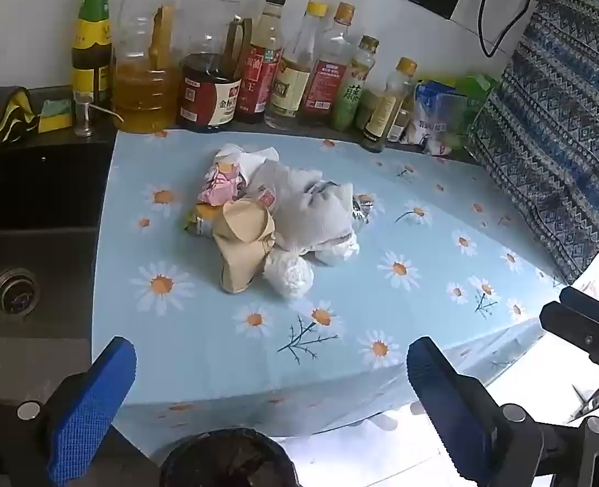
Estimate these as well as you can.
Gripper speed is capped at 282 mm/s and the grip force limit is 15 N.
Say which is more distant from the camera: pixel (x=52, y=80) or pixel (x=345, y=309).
pixel (x=52, y=80)

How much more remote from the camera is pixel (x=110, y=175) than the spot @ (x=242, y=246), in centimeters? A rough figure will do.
8 cm

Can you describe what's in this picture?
A robot gripper faces a kitchen counter covered with a flowery cloth, with a pile of crumpled paper and wrappers on it, bottles along the back, a sink to the left and a bin below.

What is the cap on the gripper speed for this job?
282 mm/s

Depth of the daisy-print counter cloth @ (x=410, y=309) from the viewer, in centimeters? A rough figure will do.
41 cm

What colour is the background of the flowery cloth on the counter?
It is light blue.

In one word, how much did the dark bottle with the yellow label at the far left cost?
Unknown

